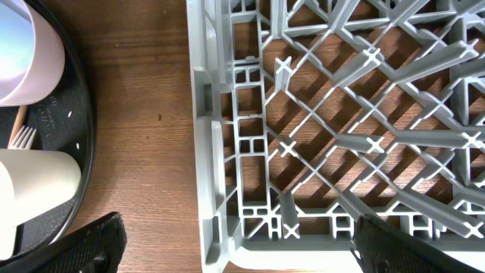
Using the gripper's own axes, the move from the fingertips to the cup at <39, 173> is 0.185 m left, 0.053 m down and 0.116 m forward.
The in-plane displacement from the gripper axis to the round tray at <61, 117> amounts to 0.207 m left and 0.026 m down.
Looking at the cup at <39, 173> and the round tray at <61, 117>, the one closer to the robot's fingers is the cup.
